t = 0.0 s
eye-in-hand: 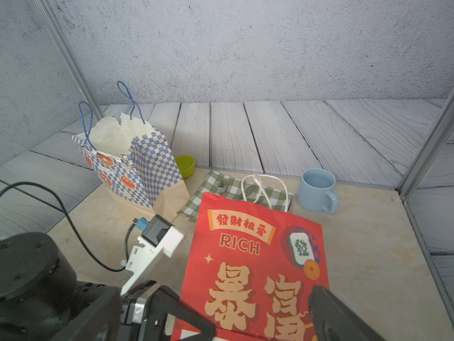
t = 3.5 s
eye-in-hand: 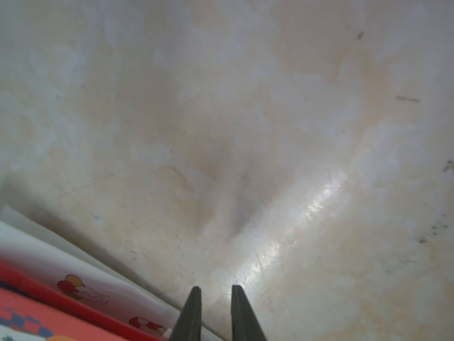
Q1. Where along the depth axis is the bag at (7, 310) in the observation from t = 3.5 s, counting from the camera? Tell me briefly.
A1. The depth is 94 mm.

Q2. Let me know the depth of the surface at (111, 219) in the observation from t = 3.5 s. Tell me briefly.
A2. 116 mm or so.

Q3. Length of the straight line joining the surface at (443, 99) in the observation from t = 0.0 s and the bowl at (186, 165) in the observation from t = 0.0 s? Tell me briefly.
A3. About 741 mm, straight-line.

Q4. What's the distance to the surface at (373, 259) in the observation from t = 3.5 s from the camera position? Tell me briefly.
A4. Its depth is about 106 mm.

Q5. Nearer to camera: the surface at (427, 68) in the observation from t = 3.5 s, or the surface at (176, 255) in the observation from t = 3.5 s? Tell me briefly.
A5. The surface at (427, 68) in the observation from t = 3.5 s sits closer.

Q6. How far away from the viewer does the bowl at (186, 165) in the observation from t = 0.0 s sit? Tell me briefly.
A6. That's 767 mm.

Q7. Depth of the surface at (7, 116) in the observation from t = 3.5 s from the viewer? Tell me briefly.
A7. I'd estimate 106 mm.

